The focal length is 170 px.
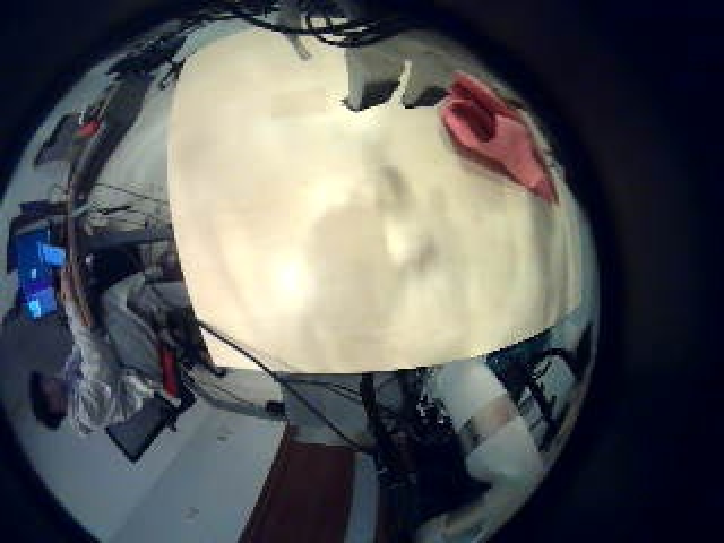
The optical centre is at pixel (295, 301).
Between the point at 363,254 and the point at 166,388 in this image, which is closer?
the point at 363,254

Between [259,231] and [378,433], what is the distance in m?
0.291

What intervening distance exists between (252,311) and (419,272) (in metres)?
0.208

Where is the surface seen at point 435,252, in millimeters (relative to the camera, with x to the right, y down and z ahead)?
(149, -52, 144)

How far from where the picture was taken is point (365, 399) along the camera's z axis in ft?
0.704

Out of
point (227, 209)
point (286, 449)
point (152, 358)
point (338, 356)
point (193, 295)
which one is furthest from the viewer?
point (286, 449)

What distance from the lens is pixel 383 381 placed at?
0.405 m

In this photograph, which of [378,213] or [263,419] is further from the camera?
[263,419]

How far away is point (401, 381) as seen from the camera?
1.217 feet

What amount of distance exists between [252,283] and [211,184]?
0.144 meters

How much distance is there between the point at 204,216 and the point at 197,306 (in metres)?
0.137

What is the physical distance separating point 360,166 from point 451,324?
0.211 m

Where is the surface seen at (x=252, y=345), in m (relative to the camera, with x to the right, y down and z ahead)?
(-0.065, 0.066, 0.242)

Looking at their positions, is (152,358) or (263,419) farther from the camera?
(263,419)

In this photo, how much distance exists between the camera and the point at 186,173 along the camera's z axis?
0.584 ft

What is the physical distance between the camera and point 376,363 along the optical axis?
20.4cm

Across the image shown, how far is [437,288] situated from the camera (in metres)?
0.155

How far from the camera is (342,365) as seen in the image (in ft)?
0.710

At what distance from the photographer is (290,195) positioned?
0.163m

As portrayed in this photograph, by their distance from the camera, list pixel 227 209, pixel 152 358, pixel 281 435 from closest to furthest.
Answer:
pixel 227 209 < pixel 152 358 < pixel 281 435

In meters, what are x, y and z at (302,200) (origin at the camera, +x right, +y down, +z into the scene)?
(0.006, -0.107, 0.162)

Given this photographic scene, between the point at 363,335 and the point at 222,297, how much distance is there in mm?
193

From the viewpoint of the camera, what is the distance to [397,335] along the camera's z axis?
185 millimetres
